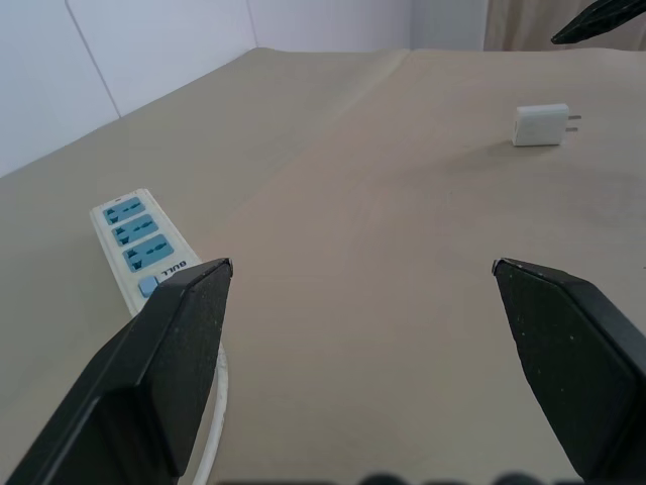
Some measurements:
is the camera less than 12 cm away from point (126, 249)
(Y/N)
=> N
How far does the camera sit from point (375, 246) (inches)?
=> That's 12.5 in.
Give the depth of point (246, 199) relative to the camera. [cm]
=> 39.2 cm.
